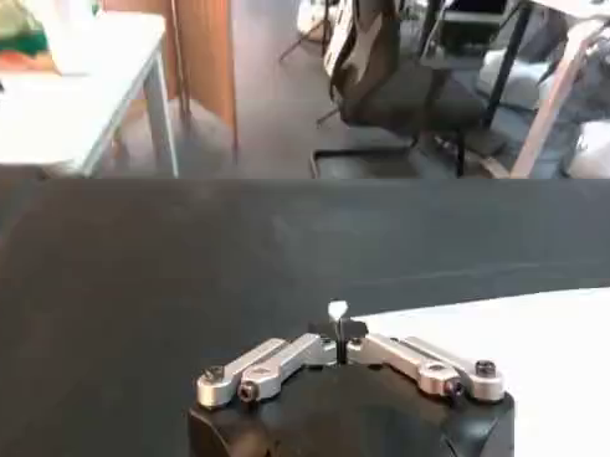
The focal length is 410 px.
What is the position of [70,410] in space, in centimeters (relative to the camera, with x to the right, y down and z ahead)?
(-13.4, 10.4, 23.6)

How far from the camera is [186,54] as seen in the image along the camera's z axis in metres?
2.160

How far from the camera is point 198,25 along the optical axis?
195.6cm

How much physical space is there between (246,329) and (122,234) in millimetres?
145

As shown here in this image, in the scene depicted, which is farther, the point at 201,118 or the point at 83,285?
the point at 201,118

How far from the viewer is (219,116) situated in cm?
218.3

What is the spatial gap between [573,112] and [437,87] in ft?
5.664

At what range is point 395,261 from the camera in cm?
33.6

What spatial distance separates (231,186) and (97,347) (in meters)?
0.188

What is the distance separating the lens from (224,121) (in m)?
2.163

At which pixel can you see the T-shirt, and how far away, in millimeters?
[570, 359], 269 millimeters

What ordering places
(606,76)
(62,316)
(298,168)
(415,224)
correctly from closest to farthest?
(62,316)
(415,224)
(298,168)
(606,76)

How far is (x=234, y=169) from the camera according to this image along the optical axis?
1.936 m

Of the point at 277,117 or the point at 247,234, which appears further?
the point at 277,117

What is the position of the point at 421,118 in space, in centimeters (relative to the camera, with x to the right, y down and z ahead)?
(40.7, -38.2, 141.2)

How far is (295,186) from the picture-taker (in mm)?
405

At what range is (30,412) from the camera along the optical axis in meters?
0.234

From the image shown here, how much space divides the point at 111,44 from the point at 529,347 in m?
0.763
